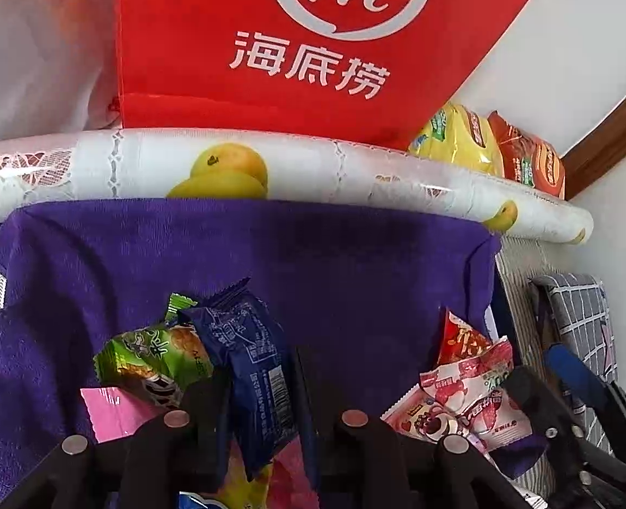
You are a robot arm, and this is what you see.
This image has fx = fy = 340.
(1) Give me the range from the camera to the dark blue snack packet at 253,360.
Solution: I'd say 9.1 centimetres.
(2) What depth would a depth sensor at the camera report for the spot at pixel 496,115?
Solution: The depth is 38.1 centimetres.
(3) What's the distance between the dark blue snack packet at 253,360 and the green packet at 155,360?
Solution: Straight line: 4.6 centimetres.
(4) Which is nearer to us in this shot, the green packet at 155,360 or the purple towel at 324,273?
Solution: The green packet is nearer the lens.
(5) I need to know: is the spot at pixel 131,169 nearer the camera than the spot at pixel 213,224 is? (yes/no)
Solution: yes
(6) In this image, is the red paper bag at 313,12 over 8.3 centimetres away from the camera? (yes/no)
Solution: yes
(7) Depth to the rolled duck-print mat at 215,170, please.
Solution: The rolled duck-print mat at 215,170 sits about 15.9 centimetres away.
